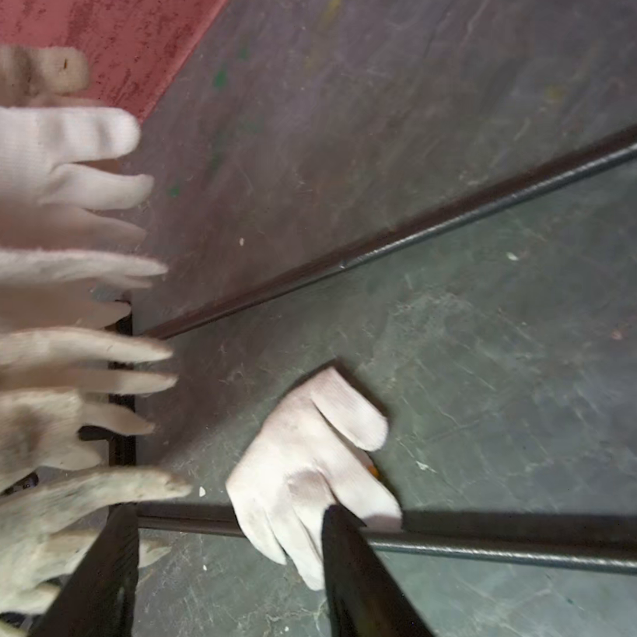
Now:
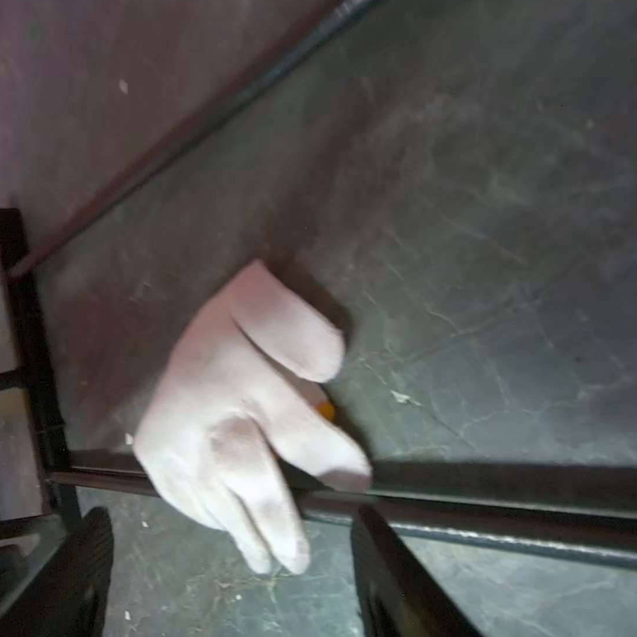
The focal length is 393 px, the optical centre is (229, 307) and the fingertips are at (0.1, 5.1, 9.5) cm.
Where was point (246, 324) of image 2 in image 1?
[322, 407]
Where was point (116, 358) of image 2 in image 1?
[202, 424]
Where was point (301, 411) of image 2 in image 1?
[356, 469]
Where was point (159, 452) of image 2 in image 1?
[246, 492]
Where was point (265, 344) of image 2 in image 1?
[335, 421]
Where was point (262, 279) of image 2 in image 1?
[336, 379]
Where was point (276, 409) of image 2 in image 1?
[338, 466]
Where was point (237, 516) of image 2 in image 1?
[304, 542]
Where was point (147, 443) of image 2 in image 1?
[238, 484]
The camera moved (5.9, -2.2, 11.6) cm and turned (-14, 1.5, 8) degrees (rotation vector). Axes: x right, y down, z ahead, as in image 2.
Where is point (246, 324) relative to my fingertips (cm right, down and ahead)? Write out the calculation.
Same point in image 1: (322, 407)
Lens distortion: small
Corrected for the turn = (322, 407) rotated by (14, -1.5, -8) degrees = (315, 296)
Disparity in x = 315 − 246 = 69 px
Pixels from centre = 315 − 229 = 86 px
Depth = (focal length × move right − pixels from centre × move ahead) ÷ disparity = (393 × 5.9 − 86 × 11.6) ÷ 69 = (2318.7 − 997.6) ÷ 69 = 1321.1 ÷ 69 = 19.1 cm
Right of the camera = (x − centre x) × depth ÷ focal length = (246 − 229) × 19.1 ÷ 393 = 0.8 cm
Down from the camera = (y − centre y) × depth ÷ focal length = (324 − 307) × 19.1 ÷ 393 = 0.8 cm
From the fingertips = (right, down, depth) − fingertips = (0.8, 0.8, 19.1) − (0.1, 5.1, 9.5) = (0.7, -4.3, 9.6) cm
If I closed now, would that point be between the fingertips? no
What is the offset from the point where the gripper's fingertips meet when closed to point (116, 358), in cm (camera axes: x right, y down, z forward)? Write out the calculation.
Same point in image 1: (202, 424)
Lens distortion: small
Corrected for the turn = (202, 424) rotated by (14, -1.5, -8) degrees = (202, 328)
Disparity in x = 202 − 116 = 86 px
Pixels from centre = 202 − 229 = -27 px
Depth = (focal length × move right − pixels from centre × move ahead) ÷ disparity = (393 × 5.9 − (-27) × 11.6) ÷ 86 = (2318.7 − (-313.2)) ÷ 86 = 2631.9 ÷ 86 = 30.6 cm
Right of the camera ≈ -8.8 cm
Down from the camera ≈ 3.7 cm
From the fingertips = (right, down, depth) − fingertips = (-8.8, 3.7, 30.6) − (0.1, 5.1, 9.5) = (-8.9, -1.4, 21.1) cm
If I closed now, would that point be between the fingertips? no
